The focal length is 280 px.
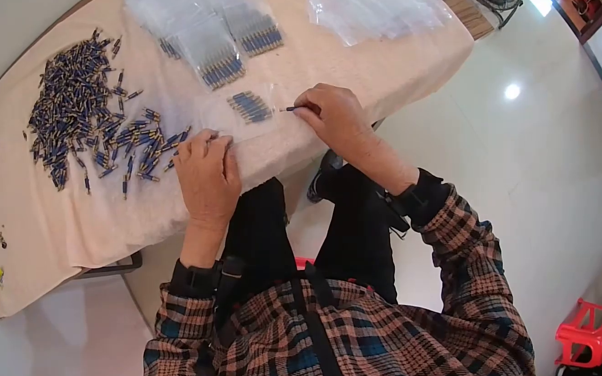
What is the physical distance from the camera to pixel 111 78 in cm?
40.6

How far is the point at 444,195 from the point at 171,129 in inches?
15.92

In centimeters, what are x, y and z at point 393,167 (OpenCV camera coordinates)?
(11.5, -2.3, 33.3)

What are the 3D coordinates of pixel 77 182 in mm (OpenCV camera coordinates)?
(-380, -1, 370)

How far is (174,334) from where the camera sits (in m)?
0.314

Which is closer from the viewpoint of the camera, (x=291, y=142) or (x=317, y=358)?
(x=317, y=358)

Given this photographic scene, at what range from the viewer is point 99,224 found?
1.182 feet

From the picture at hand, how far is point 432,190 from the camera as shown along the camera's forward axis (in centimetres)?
33.2

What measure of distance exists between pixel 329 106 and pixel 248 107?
0.132 metres

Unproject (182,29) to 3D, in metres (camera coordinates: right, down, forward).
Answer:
(-0.183, -0.254, 0.367)

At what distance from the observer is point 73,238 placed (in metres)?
0.347

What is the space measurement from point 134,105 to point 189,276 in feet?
0.967

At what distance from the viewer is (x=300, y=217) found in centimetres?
117.3

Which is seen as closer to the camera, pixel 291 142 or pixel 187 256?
pixel 187 256

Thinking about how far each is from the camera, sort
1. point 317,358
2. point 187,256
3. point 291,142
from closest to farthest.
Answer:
point 317,358 → point 187,256 → point 291,142

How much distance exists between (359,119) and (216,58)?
246mm

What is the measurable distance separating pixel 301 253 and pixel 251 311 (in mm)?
673

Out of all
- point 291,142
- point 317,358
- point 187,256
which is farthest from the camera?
point 291,142

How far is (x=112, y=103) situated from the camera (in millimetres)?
398

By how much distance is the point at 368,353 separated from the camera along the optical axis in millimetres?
242

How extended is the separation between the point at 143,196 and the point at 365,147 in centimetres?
32.3

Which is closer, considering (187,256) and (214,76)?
(187,256)

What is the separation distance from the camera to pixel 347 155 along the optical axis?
13.40 inches
